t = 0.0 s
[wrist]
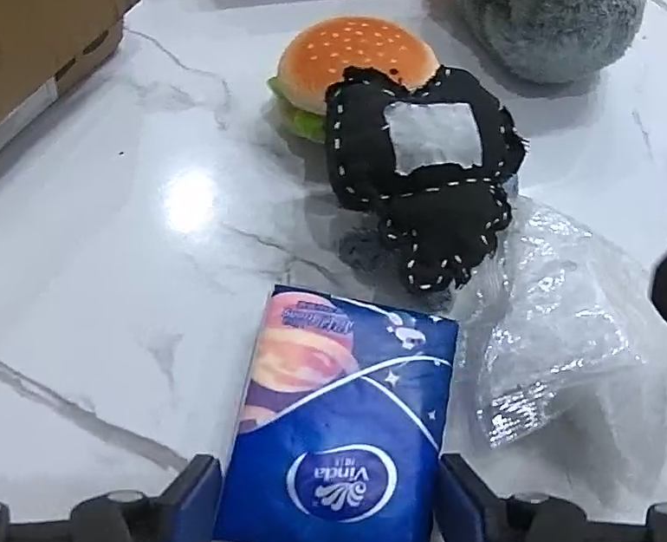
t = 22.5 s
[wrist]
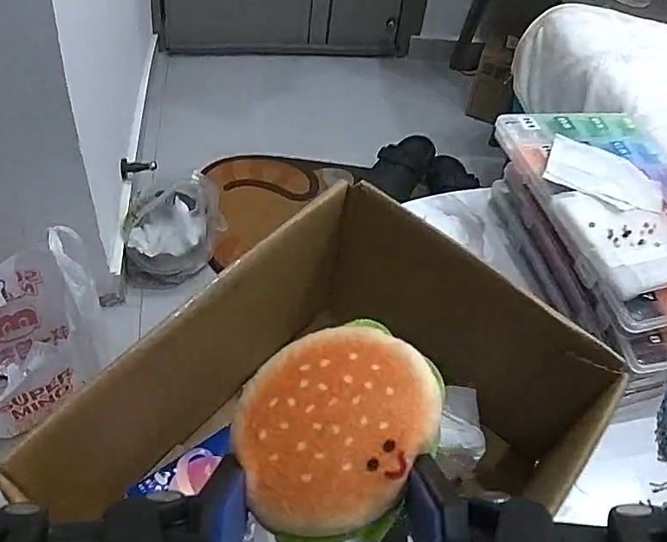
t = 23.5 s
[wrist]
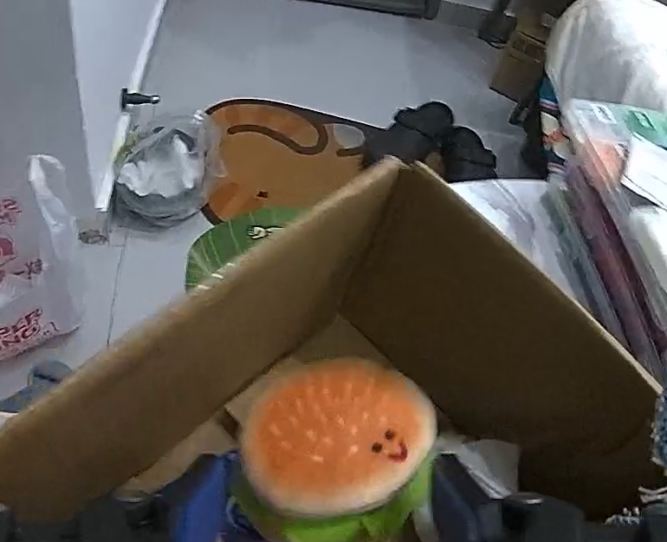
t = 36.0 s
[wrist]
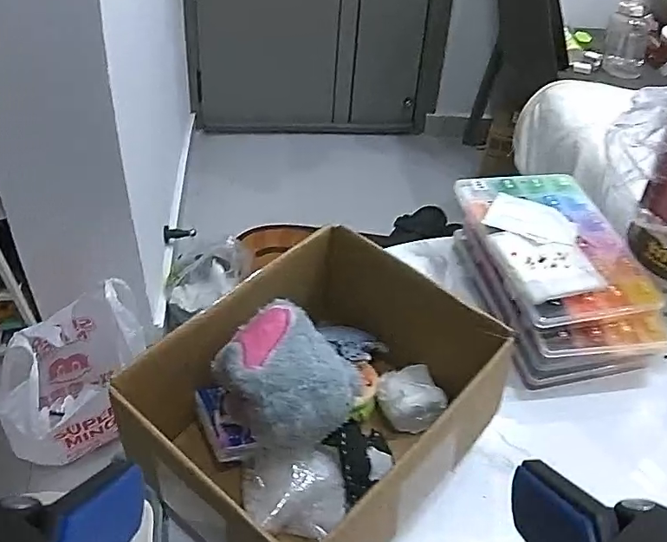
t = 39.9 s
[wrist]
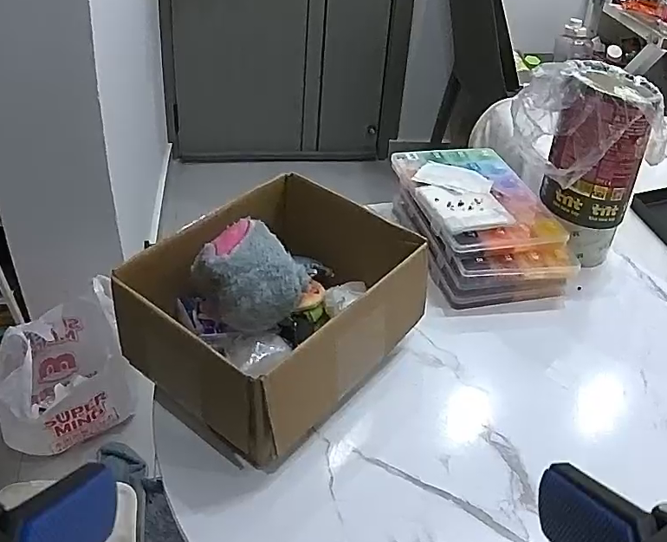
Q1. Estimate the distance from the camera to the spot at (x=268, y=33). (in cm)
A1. 196.0

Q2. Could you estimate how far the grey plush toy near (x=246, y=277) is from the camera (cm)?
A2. 45.1

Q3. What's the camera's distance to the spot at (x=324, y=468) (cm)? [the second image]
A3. 13.9

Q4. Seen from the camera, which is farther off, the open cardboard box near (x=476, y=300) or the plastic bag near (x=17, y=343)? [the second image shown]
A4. plastic bag

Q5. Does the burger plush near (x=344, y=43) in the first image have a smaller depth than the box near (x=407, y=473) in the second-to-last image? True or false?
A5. True

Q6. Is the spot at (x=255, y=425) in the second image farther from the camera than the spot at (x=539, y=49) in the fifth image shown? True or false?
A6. False

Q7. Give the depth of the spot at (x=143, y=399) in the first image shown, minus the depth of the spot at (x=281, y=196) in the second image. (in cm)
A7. -128.6

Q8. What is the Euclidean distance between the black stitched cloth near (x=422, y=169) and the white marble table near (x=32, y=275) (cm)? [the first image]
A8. 12.3

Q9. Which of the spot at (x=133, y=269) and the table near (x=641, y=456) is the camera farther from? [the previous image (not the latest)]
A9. spot at (x=133, y=269)

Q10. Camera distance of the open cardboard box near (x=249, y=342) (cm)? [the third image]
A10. 22.4

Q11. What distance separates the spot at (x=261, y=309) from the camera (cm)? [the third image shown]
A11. 20.9

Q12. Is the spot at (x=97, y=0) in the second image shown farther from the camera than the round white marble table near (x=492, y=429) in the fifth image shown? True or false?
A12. True

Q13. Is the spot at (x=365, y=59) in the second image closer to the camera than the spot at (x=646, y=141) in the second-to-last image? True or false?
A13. False

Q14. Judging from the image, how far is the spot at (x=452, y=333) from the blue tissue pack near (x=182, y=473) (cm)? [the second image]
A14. 14.2

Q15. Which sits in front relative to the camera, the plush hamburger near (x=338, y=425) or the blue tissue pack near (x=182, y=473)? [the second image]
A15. plush hamburger

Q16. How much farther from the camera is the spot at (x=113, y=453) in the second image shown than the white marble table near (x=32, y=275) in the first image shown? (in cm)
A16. 6.0

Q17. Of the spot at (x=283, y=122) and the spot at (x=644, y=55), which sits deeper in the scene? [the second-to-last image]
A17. spot at (x=283, y=122)

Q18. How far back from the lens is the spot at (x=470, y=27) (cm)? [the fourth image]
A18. 187.6

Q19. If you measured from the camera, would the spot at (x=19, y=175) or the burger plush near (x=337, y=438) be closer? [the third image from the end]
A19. burger plush near (x=337, y=438)

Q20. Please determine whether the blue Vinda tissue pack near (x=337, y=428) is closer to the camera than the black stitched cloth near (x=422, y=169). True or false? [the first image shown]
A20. True

